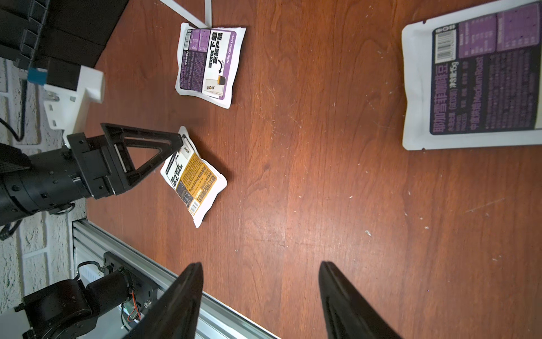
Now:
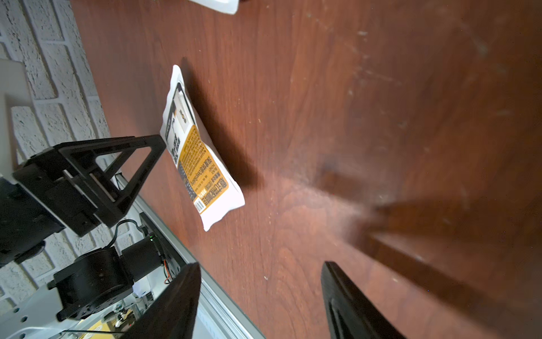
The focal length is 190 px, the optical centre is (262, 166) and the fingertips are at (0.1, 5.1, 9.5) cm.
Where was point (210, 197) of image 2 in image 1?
[203, 194]
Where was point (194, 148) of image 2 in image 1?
[194, 164]
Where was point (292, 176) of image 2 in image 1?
[252, 176]
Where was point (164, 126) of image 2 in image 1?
[167, 162]
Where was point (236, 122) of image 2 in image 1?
[222, 153]
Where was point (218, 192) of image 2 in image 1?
[210, 186]
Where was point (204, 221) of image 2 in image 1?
[195, 220]
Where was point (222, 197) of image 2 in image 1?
[212, 189]
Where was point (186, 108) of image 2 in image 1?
[189, 145]
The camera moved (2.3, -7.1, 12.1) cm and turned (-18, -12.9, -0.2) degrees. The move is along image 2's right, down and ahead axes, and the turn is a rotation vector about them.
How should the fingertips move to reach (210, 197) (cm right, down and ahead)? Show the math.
In image 1: (203, 194)
Lens distortion: small
Corrected for the turn = (203, 194) rotated by (18, 12.9, 0.2) degrees = (248, 134)
Parallax in y = 134 - 197 = -63 px
Pixels from centre = 134 - 166 = -32 px
Depth = (focal length × move down - pixels from centre × move ahead) / parallax = (190 × (-7.1) - (-32) × 12.1) / (-63) = (-1349 - (-387.2)) / (-63) = -961.8 / (-63) = 15.3 cm
Right of the camera = (x - centre x) × depth / focal length = (210 - 262) × 15.3 / 190 = -4.2 cm
Down from the camera = (y - centre y) × depth / focal length = (197 - 166) × 15.3 / 190 = 2.5 cm
Offset = (right, down, depth) - fingertips = (-4.2, 2.5, 15.3) - (0.1, 5.1, 9.5) = (-4.3, -2.6, 5.8) cm
Between the fingers? no
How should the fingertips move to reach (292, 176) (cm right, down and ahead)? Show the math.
In image 1: (252, 176)
Lens distortion: small
Corrected for the turn = (252, 176) rotated by (18, 12.9, 0.2) degrees = (296, 115)
Parallax in y = 115 - 176 = -61 px
Pixels from centre = 115 - 166 = -51 px
Depth = (focal length × move down - pixels from centre × move ahead) / parallax = (190 × (-7.1) - (-51) × 12.1) / (-61) = (-1349 - (-617.1)) / (-61) = -731.9 / (-61) = 12.0 cm
Right of the camera = (x - centre x) × depth / focal length = (292 - 262) × 12.0 / 190 = 1.9 cm
Down from the camera = (y - centre y) × depth / focal length = (176 - 166) × 12.0 / 190 = 0.6 cm
Offset = (right, down, depth) - fingertips = (1.9, 0.6, 12.0) - (0.1, 5.1, 9.5) = (1.8, -4.5, 2.5) cm
Between the fingers? no
